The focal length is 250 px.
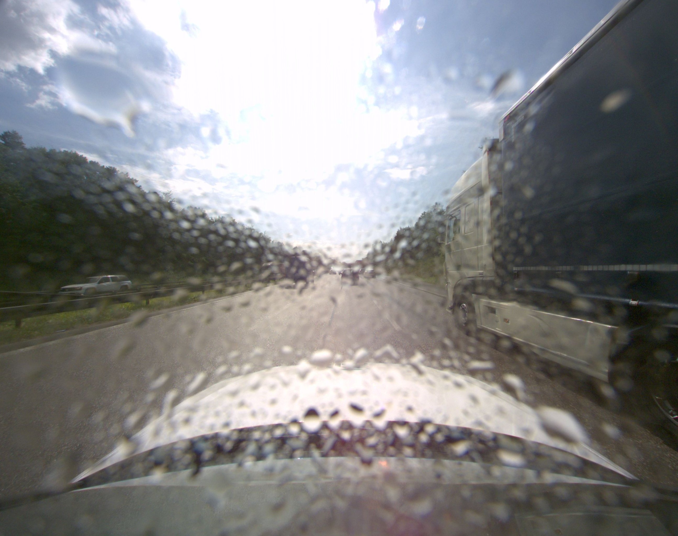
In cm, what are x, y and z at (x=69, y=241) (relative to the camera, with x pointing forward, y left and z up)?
(3229, 3486, 312)

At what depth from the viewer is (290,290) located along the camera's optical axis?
17975mm

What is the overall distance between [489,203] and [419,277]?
35.2 meters

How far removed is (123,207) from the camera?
4021 centimetres

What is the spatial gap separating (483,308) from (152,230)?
5385 centimetres

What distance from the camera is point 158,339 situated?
5.65 metres

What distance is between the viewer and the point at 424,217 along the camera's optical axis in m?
71.0

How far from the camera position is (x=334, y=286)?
21315mm

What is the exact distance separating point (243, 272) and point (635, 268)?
84.5 m

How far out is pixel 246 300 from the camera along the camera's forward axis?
497 inches

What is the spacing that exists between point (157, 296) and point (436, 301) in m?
11.6

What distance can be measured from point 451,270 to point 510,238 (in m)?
2.23

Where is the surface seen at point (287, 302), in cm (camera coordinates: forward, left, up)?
(1167, 261, -163)

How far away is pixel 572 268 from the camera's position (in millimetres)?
2980

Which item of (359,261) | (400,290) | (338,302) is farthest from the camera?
(359,261)

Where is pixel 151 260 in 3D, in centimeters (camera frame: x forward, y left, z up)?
(4532, 3445, 101)

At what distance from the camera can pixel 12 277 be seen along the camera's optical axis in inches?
1012

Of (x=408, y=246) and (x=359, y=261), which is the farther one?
(x=359, y=261)

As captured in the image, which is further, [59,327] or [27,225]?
[27,225]

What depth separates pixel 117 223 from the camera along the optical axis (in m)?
38.5

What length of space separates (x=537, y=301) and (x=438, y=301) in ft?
24.2

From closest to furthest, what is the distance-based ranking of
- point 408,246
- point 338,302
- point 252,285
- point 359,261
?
1. point 338,302
2. point 252,285
3. point 408,246
4. point 359,261

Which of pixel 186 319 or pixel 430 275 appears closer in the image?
pixel 186 319
